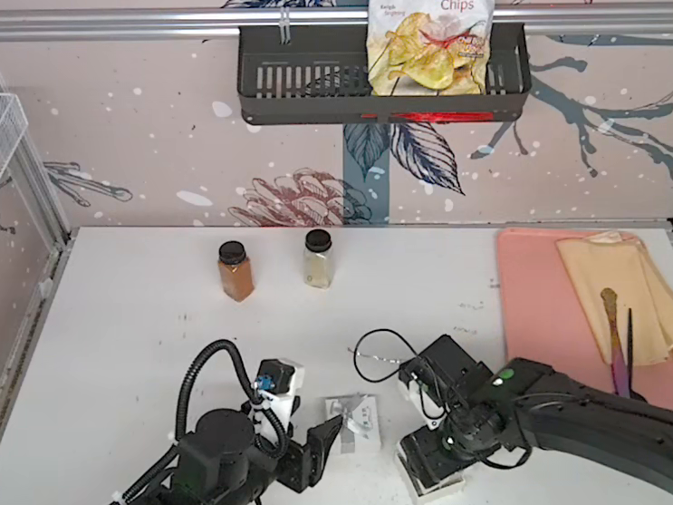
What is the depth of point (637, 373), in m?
1.02
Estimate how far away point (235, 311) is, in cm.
111.0
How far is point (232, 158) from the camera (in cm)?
117.0
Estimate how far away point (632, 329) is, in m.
1.06
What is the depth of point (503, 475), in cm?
91.5
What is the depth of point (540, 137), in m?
1.14
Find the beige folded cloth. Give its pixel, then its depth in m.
(602, 260), 1.163 m
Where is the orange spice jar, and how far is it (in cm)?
(235, 271), 107.2 cm
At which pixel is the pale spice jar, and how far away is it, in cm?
(318, 257), 108.3 cm
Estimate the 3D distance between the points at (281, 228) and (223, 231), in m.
0.11
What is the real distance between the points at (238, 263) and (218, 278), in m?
0.07
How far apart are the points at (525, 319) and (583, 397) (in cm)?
51.5
